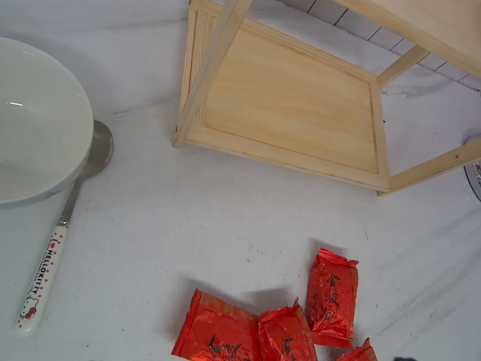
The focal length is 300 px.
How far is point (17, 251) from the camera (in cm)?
24.3
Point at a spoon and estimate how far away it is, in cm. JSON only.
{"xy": [35, 304], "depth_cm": 23.4}
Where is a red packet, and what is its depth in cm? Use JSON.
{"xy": [218, 341], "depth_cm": 27.0}
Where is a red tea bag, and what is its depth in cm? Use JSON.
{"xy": [331, 296], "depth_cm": 32.4}
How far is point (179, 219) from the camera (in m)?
0.307
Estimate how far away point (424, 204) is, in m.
0.479
